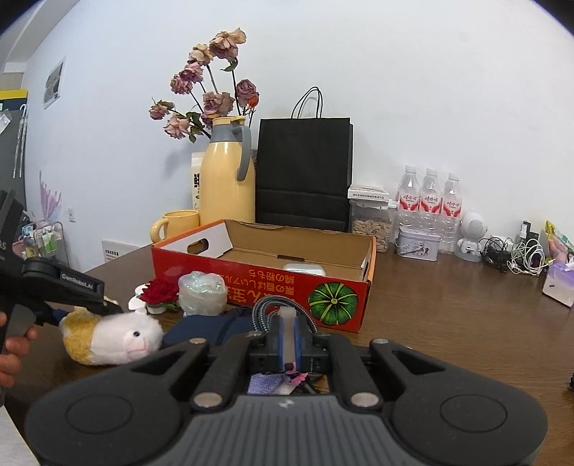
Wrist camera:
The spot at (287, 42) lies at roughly 63.9 centimeters from the camera.
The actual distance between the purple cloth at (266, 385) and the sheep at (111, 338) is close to 15.5 centimeters.
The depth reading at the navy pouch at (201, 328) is 26.0 centimeters.
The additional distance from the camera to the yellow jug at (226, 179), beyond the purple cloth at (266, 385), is 36.9 centimeters.
